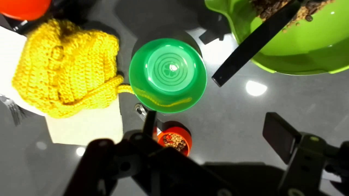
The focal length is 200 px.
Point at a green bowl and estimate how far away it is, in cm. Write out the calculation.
Pixel: (169, 85)
Endpoints: (130, 85), (205, 66)
Apparent span = sqrt((205 - 130)**2 + (85 - 66)**2) = 77 px
Physical span ~ 12.4 cm
Distance = focal length * physical span / apparent span = 200 * 12.4 / 77 = 32.2 cm
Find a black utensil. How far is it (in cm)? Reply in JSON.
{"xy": [253, 45], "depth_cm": 22.7}
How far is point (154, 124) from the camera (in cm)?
13.2
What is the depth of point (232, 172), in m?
0.090
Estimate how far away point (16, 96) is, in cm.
39.4
